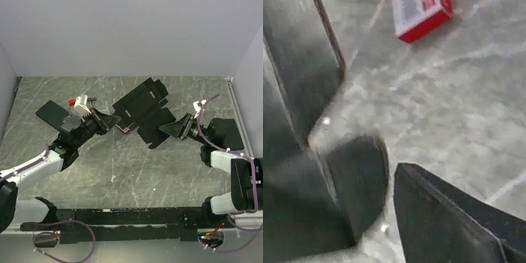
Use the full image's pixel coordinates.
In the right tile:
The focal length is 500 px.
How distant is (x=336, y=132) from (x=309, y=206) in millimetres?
266

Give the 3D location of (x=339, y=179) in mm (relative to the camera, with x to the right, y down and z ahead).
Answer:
(-13, 11, 112)

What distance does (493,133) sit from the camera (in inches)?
11.41

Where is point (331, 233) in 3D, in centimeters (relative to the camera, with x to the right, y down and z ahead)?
(-1.5, 2.4, 11.9)

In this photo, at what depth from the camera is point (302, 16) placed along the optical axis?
0.11m

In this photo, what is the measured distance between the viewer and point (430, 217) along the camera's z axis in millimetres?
116

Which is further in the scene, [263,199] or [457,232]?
[263,199]

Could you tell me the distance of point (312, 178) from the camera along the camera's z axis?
116 millimetres

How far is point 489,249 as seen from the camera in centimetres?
8.8

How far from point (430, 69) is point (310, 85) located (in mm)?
228

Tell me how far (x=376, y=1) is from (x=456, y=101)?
0.430 ft

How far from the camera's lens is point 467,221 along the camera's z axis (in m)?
0.10

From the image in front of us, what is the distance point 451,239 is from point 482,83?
0.21 meters

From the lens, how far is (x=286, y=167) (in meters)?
0.12

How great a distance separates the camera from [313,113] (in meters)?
0.12

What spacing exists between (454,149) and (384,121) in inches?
2.50

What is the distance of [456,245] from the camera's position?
0.10 metres

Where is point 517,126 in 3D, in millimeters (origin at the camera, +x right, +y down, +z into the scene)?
(61, -3, 281)

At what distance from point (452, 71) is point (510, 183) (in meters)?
0.08
